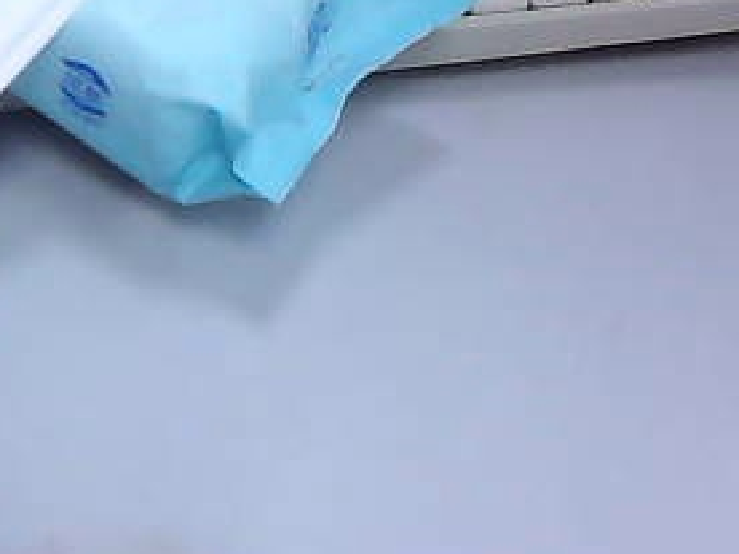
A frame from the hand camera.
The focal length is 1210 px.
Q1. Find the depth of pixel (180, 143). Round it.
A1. ~0.30 m

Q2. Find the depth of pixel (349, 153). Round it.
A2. ~0.38 m

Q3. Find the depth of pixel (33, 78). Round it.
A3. ~0.31 m

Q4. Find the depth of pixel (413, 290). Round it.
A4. ~0.34 m

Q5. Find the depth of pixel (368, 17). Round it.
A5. ~0.34 m

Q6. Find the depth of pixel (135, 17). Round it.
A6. ~0.30 m

